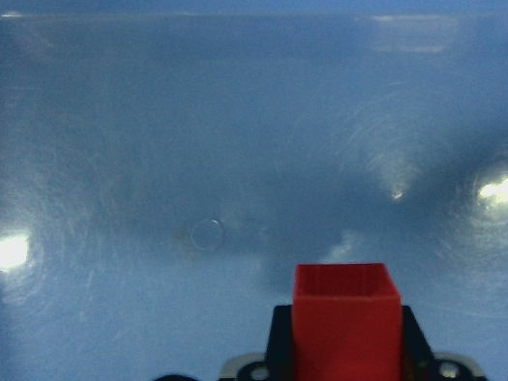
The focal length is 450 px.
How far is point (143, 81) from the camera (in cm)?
21.8
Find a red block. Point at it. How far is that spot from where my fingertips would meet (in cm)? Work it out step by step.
Where the fingertips would meet: at (346, 328), depth ≈ 16.0 cm
Red block: at (346, 306), depth ≈ 13.4 cm
Forward = object depth − fingertip depth = 13.4 − 16.0 = -2.6 cm
Right of the fingertips ≈ -0.2 cm
Down from the fingertips ≈ -1.6 cm
Straight-line distance = √(forward² + right² + down²) = √((-2.6)² + (-0.2)² + (-1.6)²) = 3.1 cm
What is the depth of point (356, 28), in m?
0.222
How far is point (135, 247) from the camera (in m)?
0.227
